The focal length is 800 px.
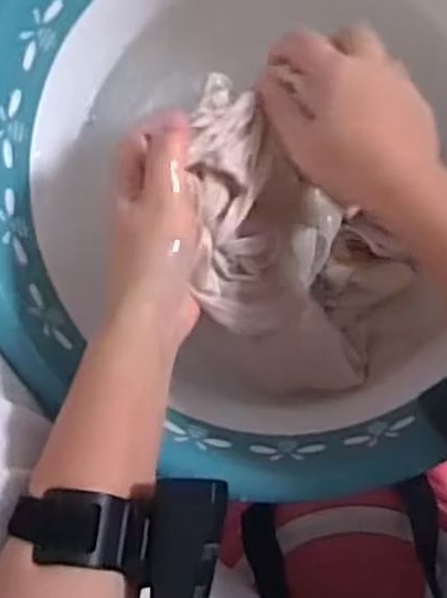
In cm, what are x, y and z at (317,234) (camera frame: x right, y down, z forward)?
(6.2, -4.2, 52.9)

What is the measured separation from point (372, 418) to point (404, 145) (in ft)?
0.59

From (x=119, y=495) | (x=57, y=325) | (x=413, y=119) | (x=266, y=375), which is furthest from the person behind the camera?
(x=266, y=375)

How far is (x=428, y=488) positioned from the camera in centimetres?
57.2

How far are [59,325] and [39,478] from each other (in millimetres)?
118

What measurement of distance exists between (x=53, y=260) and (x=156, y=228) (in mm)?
163

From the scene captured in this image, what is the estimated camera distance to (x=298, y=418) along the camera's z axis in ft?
1.75

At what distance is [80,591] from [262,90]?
0.29 meters

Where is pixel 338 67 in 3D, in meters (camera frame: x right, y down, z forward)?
(0.062, -0.124, 0.437)

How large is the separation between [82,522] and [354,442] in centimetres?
17.5

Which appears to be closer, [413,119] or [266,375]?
[413,119]

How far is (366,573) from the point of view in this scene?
22.59 inches

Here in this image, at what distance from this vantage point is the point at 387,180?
41.3cm

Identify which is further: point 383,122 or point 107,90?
point 107,90

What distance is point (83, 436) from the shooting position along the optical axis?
0.40 metres

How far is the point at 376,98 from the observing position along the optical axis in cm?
42.9

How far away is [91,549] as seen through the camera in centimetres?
37.7

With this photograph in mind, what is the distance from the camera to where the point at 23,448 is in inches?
16.84

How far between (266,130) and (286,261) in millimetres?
80

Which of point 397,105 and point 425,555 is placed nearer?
point 397,105

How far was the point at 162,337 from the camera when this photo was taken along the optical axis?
1.382 feet

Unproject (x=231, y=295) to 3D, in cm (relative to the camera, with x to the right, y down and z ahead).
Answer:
(0.5, -0.2, 46.9)

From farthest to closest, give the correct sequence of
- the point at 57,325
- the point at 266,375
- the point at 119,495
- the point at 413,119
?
the point at 266,375, the point at 57,325, the point at 413,119, the point at 119,495
